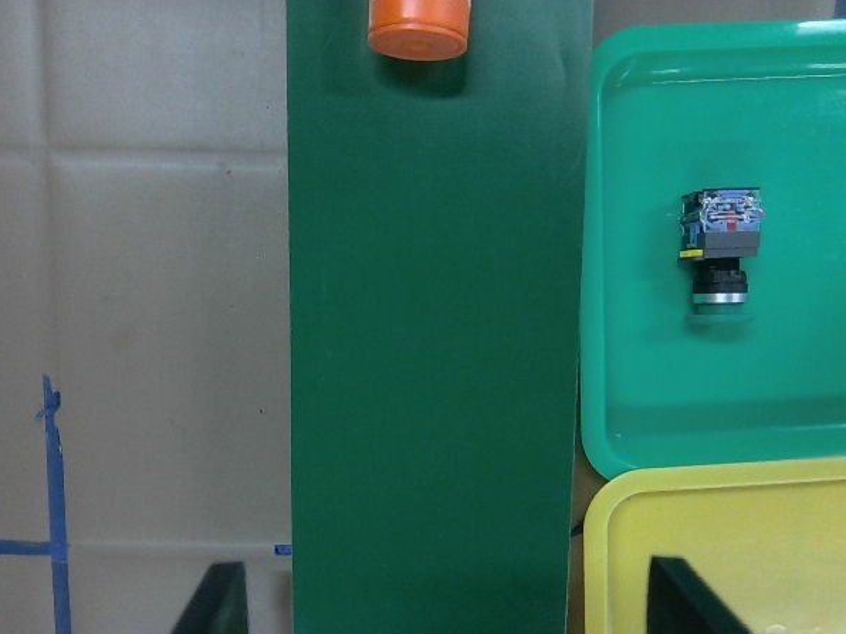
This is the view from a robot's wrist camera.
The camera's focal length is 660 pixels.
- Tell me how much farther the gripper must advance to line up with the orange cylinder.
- The orange cylinder is 13.8 cm ahead.
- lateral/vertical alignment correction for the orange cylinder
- 0.4 cm left and 17.9 cm up, then it's aligned.
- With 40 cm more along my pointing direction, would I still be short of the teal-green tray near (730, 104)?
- nope
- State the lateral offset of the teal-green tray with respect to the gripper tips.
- My estimate is 18.8 cm right.
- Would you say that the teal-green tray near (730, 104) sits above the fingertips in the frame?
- Yep.
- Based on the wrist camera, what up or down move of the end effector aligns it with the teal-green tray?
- It's 17.6 cm up.
